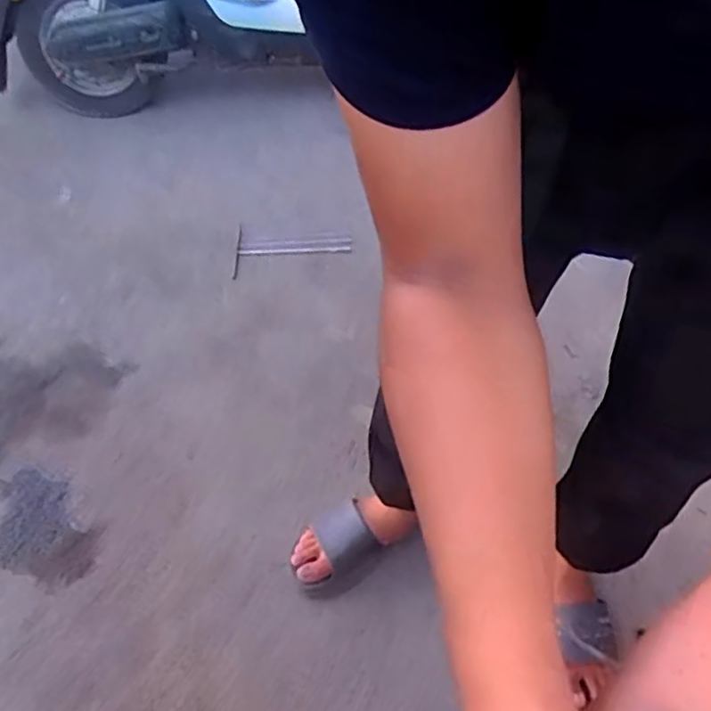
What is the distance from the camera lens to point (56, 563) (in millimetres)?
1098

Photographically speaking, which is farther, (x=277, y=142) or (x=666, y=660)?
(x=277, y=142)

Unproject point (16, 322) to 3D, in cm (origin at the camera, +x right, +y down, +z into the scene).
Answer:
(-73.5, -7.2, 144.3)

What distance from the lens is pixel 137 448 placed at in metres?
1.231

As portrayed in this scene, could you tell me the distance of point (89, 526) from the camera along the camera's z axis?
1137mm

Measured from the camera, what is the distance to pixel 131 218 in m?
1.625

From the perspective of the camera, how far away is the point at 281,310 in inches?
56.38

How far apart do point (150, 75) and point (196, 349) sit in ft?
2.714

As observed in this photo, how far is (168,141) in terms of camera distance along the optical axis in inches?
67.25

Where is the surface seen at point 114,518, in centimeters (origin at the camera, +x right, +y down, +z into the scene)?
(-41.4, 28.1, 114.3)

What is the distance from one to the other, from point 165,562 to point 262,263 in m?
0.709

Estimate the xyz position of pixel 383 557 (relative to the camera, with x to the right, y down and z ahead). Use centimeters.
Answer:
(4.4, 31.5, 104.0)

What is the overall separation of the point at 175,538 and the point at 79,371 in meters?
0.457

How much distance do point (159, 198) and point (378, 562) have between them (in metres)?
1.070

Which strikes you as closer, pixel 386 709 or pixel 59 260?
pixel 386 709

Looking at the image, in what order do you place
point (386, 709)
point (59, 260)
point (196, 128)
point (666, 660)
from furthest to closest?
point (196, 128)
point (59, 260)
point (386, 709)
point (666, 660)

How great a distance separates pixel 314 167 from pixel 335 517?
0.969 m

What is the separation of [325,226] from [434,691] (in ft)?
3.417

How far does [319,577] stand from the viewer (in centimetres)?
103.3

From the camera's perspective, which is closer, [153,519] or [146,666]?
[146,666]

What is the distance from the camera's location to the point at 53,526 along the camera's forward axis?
3.730 ft

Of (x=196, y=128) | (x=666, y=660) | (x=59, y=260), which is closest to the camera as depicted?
(x=666, y=660)

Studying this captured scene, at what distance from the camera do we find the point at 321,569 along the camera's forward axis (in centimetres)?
103.2
